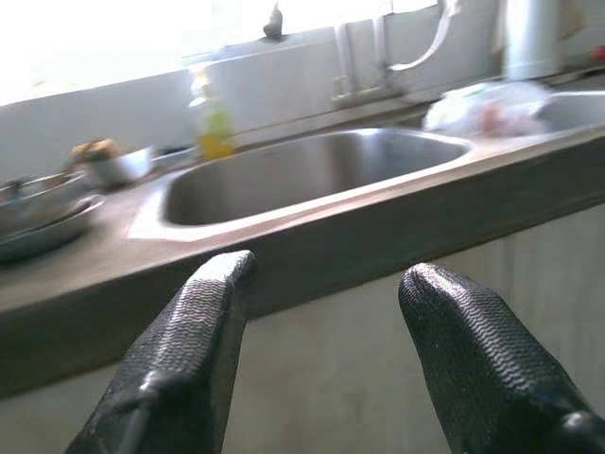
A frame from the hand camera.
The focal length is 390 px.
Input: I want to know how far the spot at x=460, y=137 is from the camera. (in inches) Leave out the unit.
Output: 22.7
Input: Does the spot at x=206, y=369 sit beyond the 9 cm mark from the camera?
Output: no
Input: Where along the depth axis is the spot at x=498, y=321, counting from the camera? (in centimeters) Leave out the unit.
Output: 6.8
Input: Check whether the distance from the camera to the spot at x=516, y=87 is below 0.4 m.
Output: no
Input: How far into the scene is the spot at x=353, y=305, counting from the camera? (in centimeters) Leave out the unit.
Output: 41.8
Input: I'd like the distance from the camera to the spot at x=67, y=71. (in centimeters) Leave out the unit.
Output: 85.0
